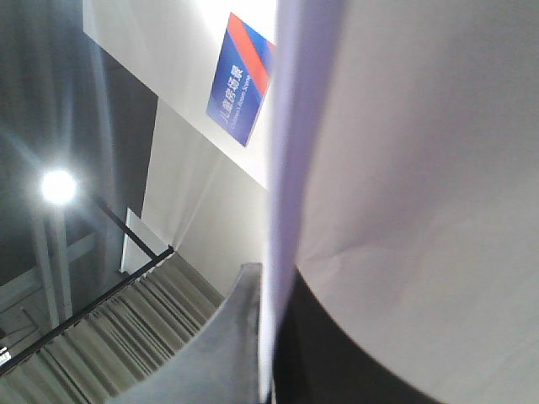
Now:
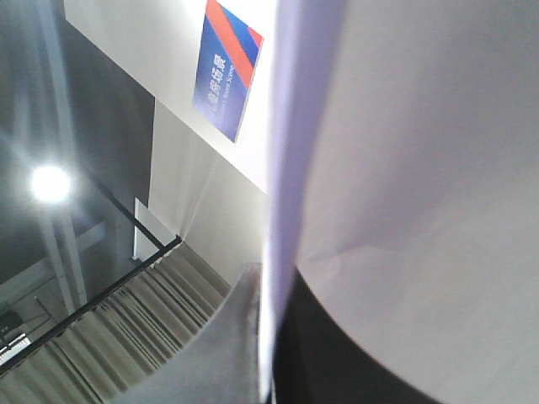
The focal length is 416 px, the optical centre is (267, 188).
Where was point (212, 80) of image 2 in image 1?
[228, 88]
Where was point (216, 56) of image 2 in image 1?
[234, 67]
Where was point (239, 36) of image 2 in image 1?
[258, 49]
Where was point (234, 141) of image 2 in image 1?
[245, 146]
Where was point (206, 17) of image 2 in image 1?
[227, 31]
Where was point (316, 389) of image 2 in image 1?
on the gripper
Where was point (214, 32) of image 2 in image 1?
[233, 45]
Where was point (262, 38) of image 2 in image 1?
hidden
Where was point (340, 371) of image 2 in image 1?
on the gripper
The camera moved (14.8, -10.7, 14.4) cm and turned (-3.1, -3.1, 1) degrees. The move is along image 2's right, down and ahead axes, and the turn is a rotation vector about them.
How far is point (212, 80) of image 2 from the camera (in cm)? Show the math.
In image 1: (228, 88)
Lens distortion: small
Corrected for the turn = (228, 88) rotated by (3.1, 3.1, -1) degrees = (248, 65)
Shift in x = 248 - 212 = 36 px
Pixels from centre = 248 - 267 = -19 px
Depth = (focal length * move right - pixels from centre * move ahead) / shift = (416 * 14.8 - (-19) * 14.4) / 36 = (6156.8 - (-273.6)) / 36 = 6430.4 / 36 = 178.6 cm
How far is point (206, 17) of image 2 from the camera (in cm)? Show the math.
In image 1: (227, 31)
Lens distortion: small
Corrected for the turn = (227, 31) rotated by (3.1, 3.1, -1) degrees = (246, 6)
Shift in x = 246 - 206 = 40 px
Pixels from centre = 246 - 267 = -21 px
Depth = (focal length * move right - pixels from centre * move ahead) / shift = (416 * 14.8 - (-21) * 14.4) / 40 = (6156.8 - (-302.4)) / 40 = 6459.2 / 40 = 161.5 cm
